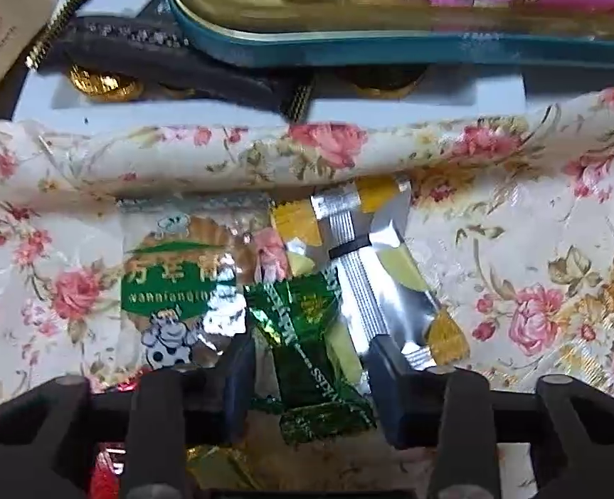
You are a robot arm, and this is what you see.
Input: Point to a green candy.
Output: (309, 355)
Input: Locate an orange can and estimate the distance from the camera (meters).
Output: Not in view
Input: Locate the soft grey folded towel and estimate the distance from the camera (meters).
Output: Not in this picture
